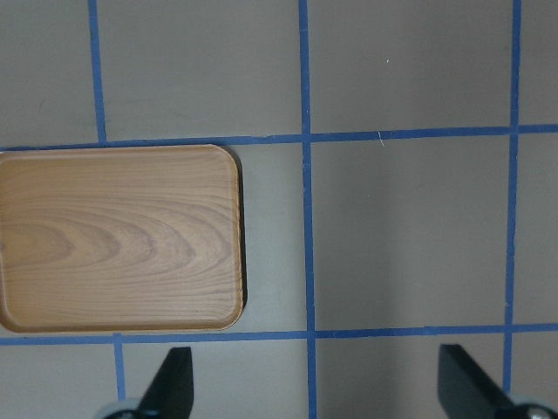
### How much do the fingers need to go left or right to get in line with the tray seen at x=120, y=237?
For the tray seen at x=120, y=237: 21 cm left.

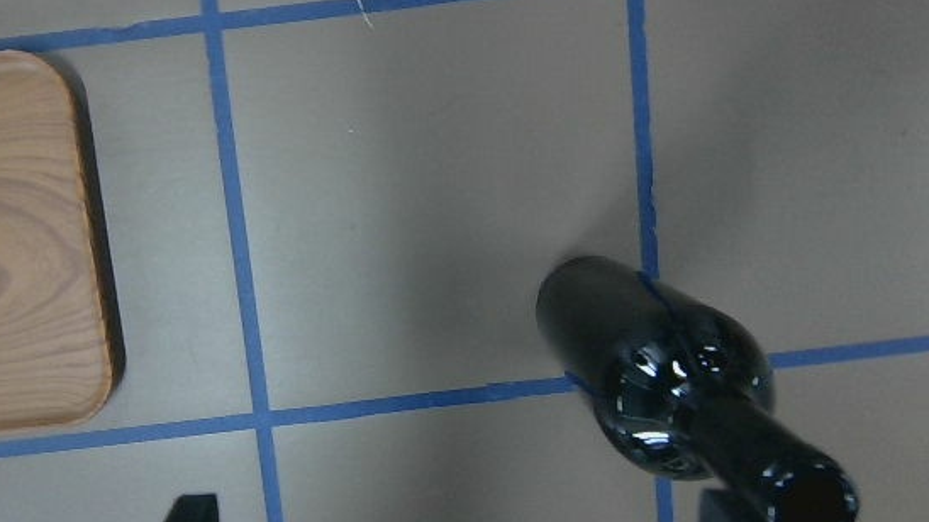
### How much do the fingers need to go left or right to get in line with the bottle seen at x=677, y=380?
For the bottle seen at x=677, y=380: 10 cm right.

